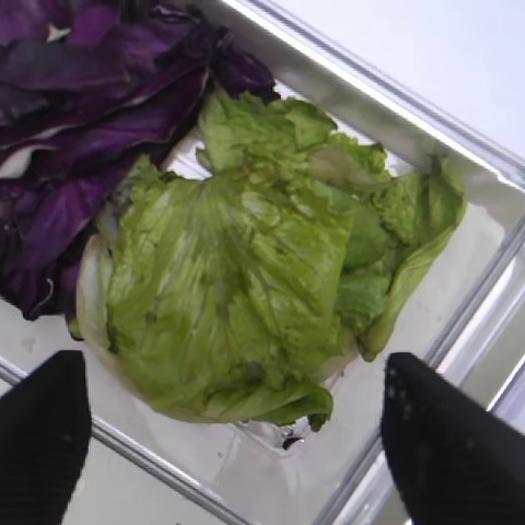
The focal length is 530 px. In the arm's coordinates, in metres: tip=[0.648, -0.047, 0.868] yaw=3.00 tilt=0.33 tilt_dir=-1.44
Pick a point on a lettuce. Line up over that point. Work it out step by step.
Lettuce: pixel (245, 284)
Spot straight below the gripper: (251, 331)
Error right in the picture ≈ -0.002 m
Error up in the picture ≈ 0.016 m
Picture right, in the arm's axes = (cos(yaw), sin(yaw)) = (cos(3.00), sin(3.00)) = (-0.990, 0.141)
Picture up, in the arm's axes = (-sin(yaw), cos(yaw)) = (-0.141, -0.990)
Move = error right × picture right + error up × picture up = -0.002 × (-0.990, 0.141) + 0.016 × (-0.141, -0.990) = (0.000, -0.016) m
New position = tip + move = (0.648, -0.047) + (0.000, -0.016) = (0.648, -0.063) m
Distance to move = √(0.000² + (-0.016)²) = 0.016 m
Lined up before moving (within 0.02 m)? 0.016 < 0.02, so yes
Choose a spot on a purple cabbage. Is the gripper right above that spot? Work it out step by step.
Purple cabbage: pixel (49, 130)
Spot straight below the gripper: (251, 331)
Error right in the picture ≈ -0.067 m
Error up in the picture ≈ 0.067 m
Picture right, in the arm's axes = (cos(yaw), sin(yaw)) = (cos(3.00), sin(3.00)) = (-0.990, 0.141)
Picture up, in the arm's axes = (-sin(yaw), cos(yaw)) = (-0.141, -0.990)
Move = error right × picture right + error up × picture up = -0.067 × (-0.990, 0.141) + 0.067 × (-0.141, -0.990) = (0.057, -0.076) m
New position = tip + move = (0.648, -0.047) + (0.057, -0.076) = (0.705, -0.123) m
Distance to move = √(0.057² + (-0.076)²) = 0.095 m
Lined up (within 0.02 m)? 0.095 ≥ 0.02, so no
